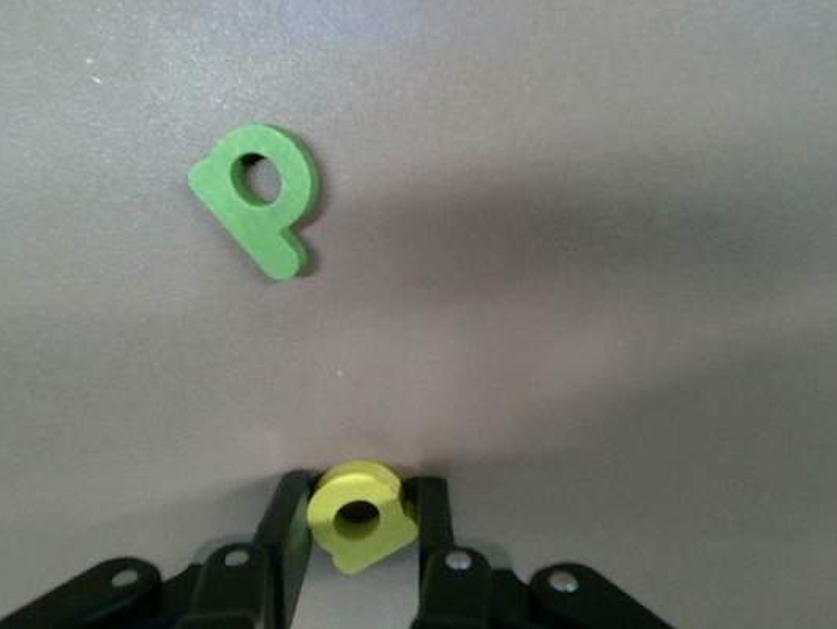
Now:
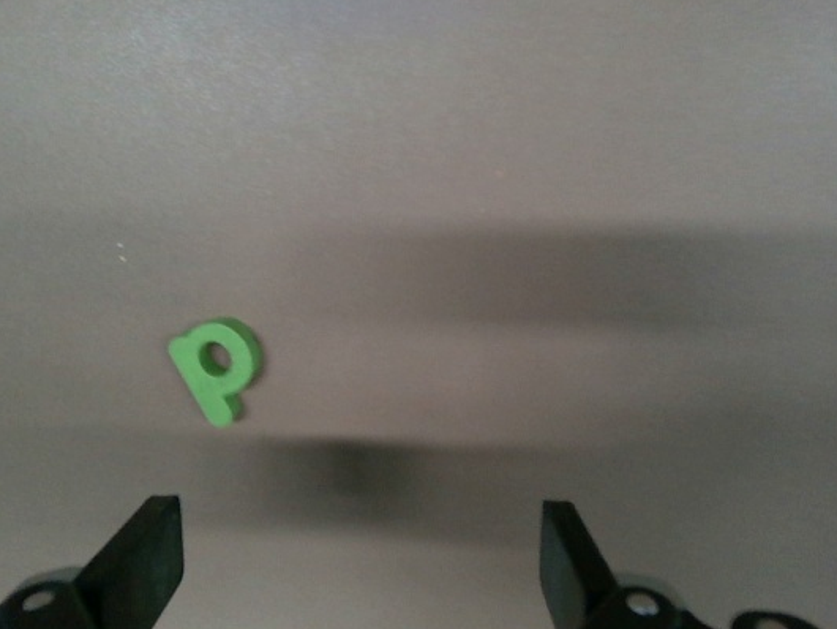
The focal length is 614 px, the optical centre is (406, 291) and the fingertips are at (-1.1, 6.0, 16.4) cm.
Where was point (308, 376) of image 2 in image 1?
[390, 184]
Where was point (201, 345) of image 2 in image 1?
[233, 162]
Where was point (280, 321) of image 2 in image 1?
[330, 120]
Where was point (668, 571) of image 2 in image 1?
out of view
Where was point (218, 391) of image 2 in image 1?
[272, 227]
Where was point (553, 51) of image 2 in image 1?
out of view
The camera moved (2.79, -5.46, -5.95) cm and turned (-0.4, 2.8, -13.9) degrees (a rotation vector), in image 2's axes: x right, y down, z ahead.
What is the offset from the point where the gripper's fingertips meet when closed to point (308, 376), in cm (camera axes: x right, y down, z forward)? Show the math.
In image 1: (390, 184)
Lens distortion: small
Corrected for the turn = (390, 184) rotated by (0.4, -2.8, 13.9) degrees = (387, 175)
Shift in y = 175 − 376 = -201 px
Pixels from centre = 175 − 291 = -116 px
Depth = (focal length × move down − pixels from centre × move ahead) / shift = (614 × (-5.46) − (-116) × (-5.95)) / (-201) = (-3352.44 − 690.2) / (-201) = -4042.64 / (-201) = 20.1 cm
Right of the camera = (x − centre x) × depth / focal length = (308 − 406) × 20.1 / 614 = -3.2 cm
Down from the camera = (y − centre y) × depth / focal length = (376 − 291) × 20.1 / 614 = 2.8 cm
From the fingertips = (right, down, depth) − fingertips = (-3.2, 2.8, 20.1) − (-1.1, 6.0, 16.4) = (-2.1, -3.2, 3.7) cm
Is that point where the fingertips would close? no
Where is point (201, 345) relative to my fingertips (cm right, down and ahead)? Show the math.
In image 1: (233, 162)
Lens distortion: small
Corrected for the turn = (233, 162) rotated by (0.4, -2.8, 13.9) degrees = (238, 114)
Shift in y = 114 − 345 = -231 px
Pixels from centre = 114 − 291 = -177 px
Depth = (focal length × move down − pixels from centre × move ahead) / shift = (614 × (-5.46) − (-177) × (-5.95)) / (-231) = (-3352.44 − 1053.15) / (-231) = -4405.59 / (-231) = 19.1 cm
Right of the camera = (x − centre x) × depth / focal length = (201 − 406) × 19.1 / 614 = -6.4 cm
Down from the camera = (y − centre y) × depth / focal length = (345 − 291) × 19.1 / 614 = 1.7 cm
From the fingertips = (right, down, depth) − fingertips = (-6.4, 1.7, 19.1) − (-1.1, 6.0, 16.4) = (-5.3, -4.3, 2.7) cm
Is that point where the fingertips would close? no
